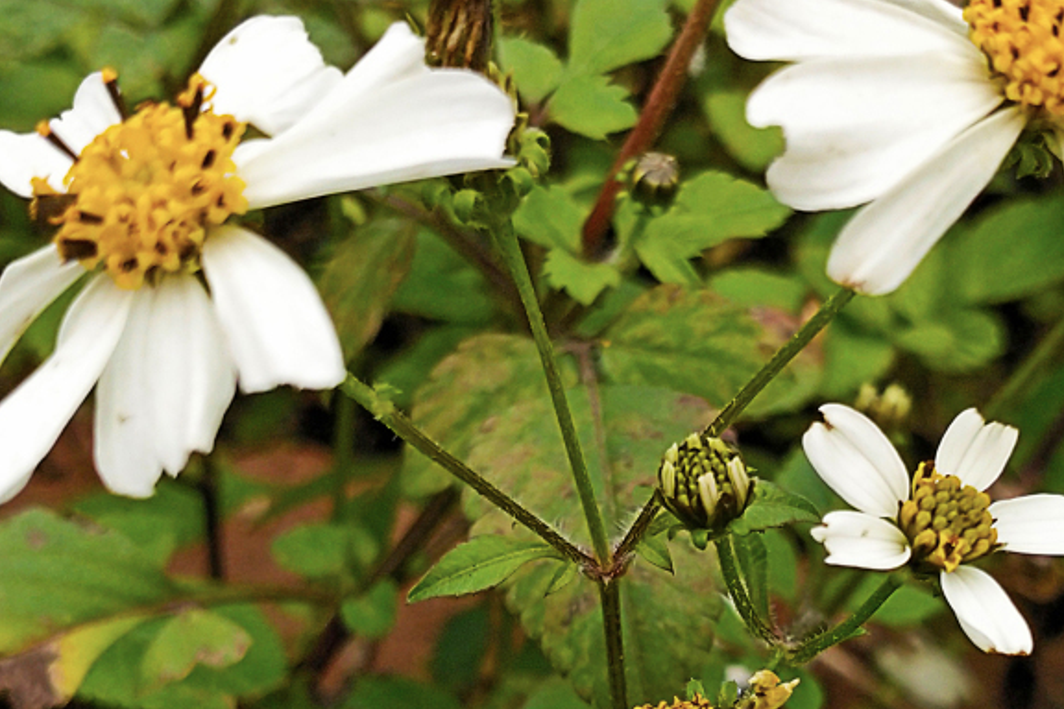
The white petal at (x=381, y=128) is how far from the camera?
8.0 cm
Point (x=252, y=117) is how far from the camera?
8.6 cm
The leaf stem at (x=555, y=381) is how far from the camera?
8.2 cm
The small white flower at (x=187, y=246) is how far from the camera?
8.3 cm
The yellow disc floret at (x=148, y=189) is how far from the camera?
8.2 cm
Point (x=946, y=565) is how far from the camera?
8.8 cm
